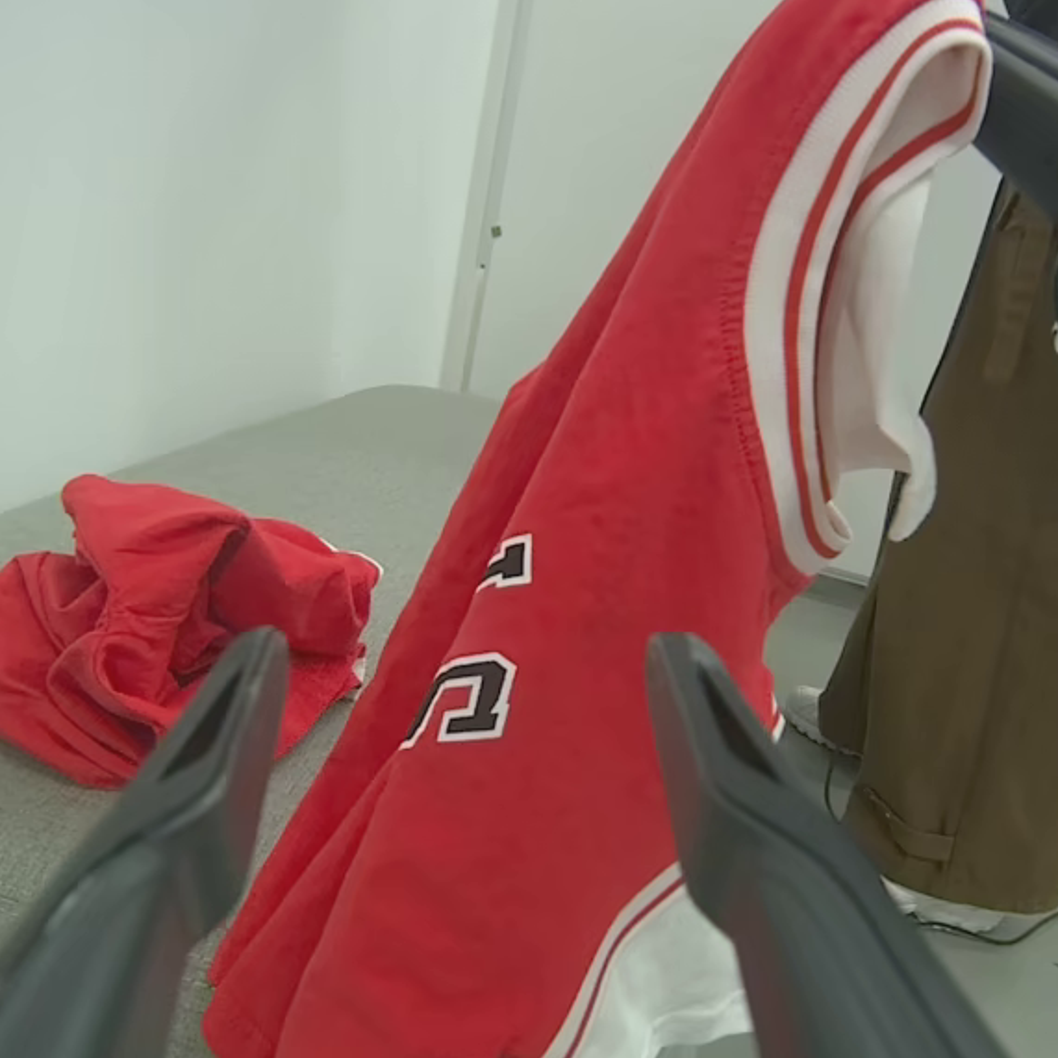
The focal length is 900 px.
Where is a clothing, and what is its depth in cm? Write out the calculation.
Position in the image: (88, 636)
Endpoints: (112, 785), (198, 498)
Size in pixels = sqrt((198 - 112)^2 + (785 - 498)^2) = 300 px
True size ≈ 12.6 cm
Distance = focal length * true size / size in pixels = 900 * 12.6 / 300 = 37.8 cm
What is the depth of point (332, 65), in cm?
102.1
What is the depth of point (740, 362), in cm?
20.1
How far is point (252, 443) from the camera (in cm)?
91.4
